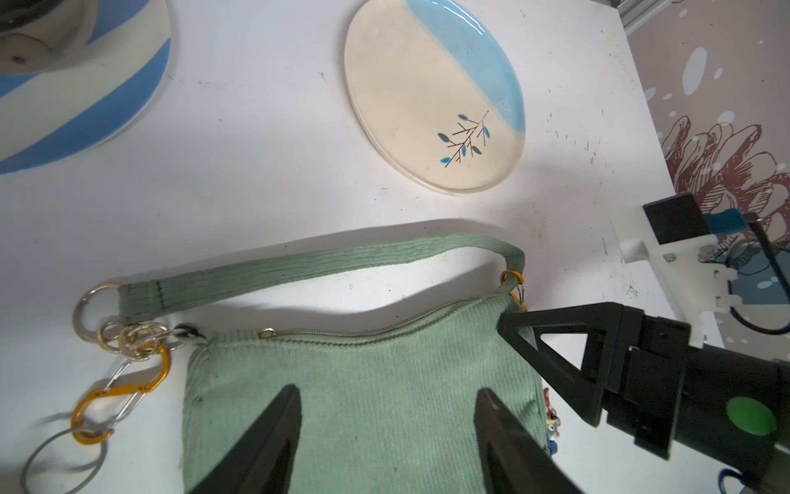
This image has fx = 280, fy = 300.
Input: Gripper shoves the strap at (152, 299) sideways, camera view: which way does it go, left or right?
Output: left
Input: Which is safer from a crop that removes the bottom part of the photo, the orange carabiner at (135, 390) or the strap at (152, 299)?
Output: the strap
Input: Nudging the strap at (152, 299) sideways with fingers on its right side in the camera's view: toward the gripper or away from the gripper?
Output: away from the gripper
Input: After a vertical cut through the gripper's center, which piece, left or right, should I keep to hold on to the orange carabiner at (135, 390)?
Output: left
